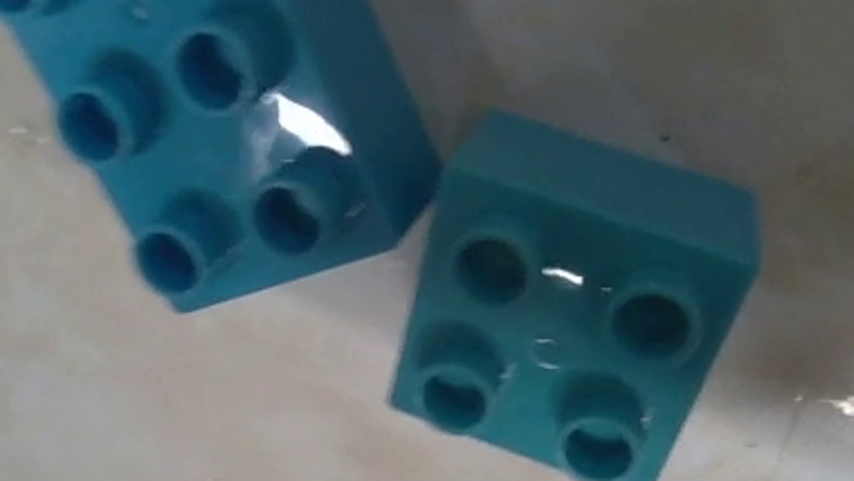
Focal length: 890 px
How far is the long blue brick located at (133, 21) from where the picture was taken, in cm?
8.7
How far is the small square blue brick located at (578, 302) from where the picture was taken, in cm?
8.8
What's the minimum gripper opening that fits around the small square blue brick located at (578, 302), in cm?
3.1
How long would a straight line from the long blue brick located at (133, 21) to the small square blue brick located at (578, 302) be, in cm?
5.2
